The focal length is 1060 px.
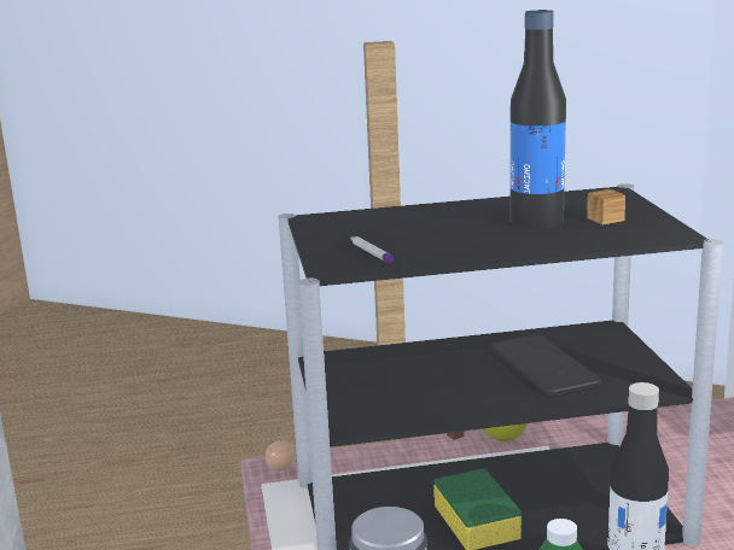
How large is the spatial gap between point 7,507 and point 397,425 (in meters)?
0.567

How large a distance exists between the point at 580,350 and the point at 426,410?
0.242 m

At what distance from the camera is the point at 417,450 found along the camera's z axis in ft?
4.775

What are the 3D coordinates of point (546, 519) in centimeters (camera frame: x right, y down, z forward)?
(21.6, 29.4, 127.0)

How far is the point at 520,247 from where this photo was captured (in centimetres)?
111.0

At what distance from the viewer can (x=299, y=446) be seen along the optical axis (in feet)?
4.443

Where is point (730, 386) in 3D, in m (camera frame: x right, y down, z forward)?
(0.916, 0.281, 2.654)

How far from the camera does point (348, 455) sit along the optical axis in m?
1.452

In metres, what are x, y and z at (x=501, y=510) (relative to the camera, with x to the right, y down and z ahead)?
(0.156, 0.273, 1.222)

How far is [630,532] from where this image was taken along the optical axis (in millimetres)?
1117

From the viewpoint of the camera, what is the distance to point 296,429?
1.349 m

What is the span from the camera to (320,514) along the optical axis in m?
1.120

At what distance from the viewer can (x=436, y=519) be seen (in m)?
1.281

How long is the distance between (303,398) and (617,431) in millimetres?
431

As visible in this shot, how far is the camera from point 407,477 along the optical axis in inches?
54.19
